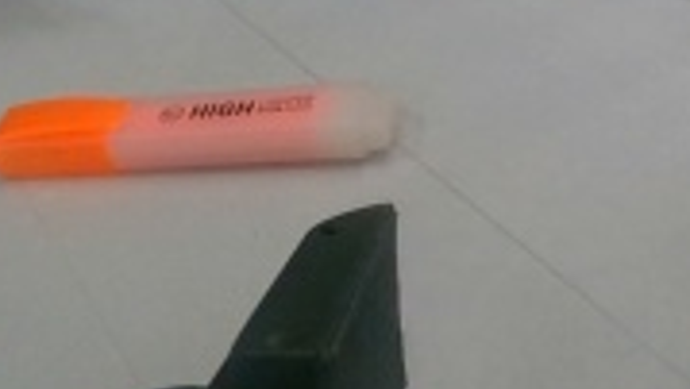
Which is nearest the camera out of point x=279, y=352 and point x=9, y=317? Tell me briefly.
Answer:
It's point x=279, y=352.
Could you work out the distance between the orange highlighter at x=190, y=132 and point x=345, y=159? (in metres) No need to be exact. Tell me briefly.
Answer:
Best guess: 0.04 m.
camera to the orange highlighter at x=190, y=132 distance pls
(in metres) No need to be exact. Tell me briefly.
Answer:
Roughly 0.25 m from the viewpoint.
